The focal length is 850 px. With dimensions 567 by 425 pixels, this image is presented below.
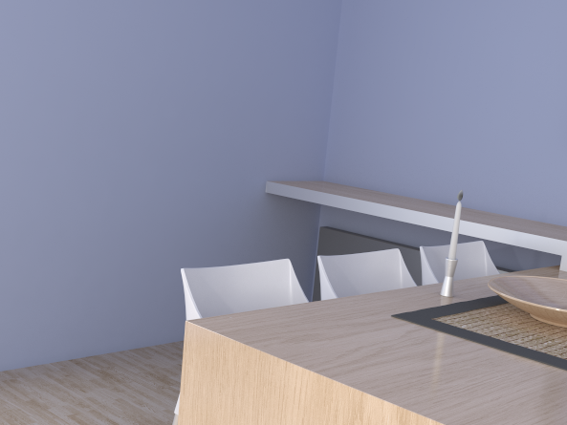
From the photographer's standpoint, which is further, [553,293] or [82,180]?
[82,180]

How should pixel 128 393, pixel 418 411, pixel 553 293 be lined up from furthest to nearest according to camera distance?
pixel 128 393 → pixel 553 293 → pixel 418 411

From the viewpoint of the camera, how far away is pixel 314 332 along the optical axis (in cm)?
215

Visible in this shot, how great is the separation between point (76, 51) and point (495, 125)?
1995 mm

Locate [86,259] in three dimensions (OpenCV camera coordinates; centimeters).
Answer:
(-91, 22, 393)

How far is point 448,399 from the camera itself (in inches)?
68.5

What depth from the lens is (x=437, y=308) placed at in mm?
2532

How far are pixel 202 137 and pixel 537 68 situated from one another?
1649 mm

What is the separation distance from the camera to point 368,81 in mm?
4716

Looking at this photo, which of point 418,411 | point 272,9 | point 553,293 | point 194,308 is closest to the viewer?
point 418,411

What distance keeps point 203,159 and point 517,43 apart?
5.34 feet

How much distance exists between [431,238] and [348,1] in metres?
1.42

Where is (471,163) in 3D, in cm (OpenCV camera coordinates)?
(94, -24, 426)

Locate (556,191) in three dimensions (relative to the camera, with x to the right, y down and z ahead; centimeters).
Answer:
(127, -10, 394)

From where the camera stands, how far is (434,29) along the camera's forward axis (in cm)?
440

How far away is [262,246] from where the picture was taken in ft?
15.5

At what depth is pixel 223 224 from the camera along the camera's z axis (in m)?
4.48

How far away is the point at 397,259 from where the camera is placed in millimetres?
3127

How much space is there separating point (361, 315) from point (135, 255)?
1.98 m

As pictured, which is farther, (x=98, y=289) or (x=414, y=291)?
(x=98, y=289)

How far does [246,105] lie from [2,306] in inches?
63.5

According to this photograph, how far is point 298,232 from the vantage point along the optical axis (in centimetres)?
490

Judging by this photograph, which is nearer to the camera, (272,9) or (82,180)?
(82,180)
